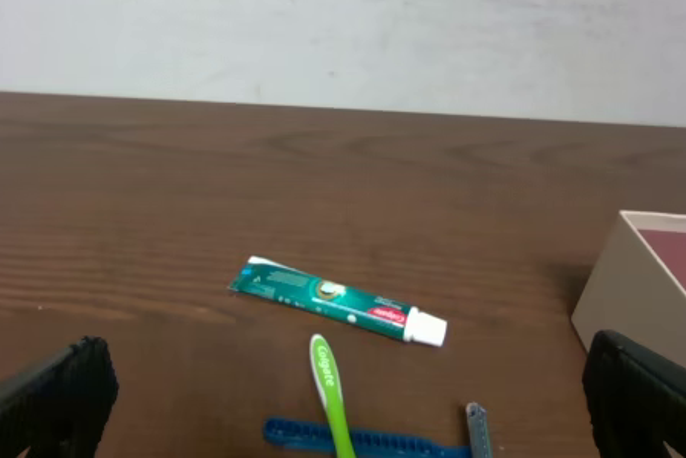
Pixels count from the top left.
If the gripper shifted slightly right, as seen from its camera, would its distance to the toothpaste tube become smaller or larger? larger
Would you disagree or agree with calling it a mistake to say the toothpaste tube is left of the gripper from the camera's view? disagree
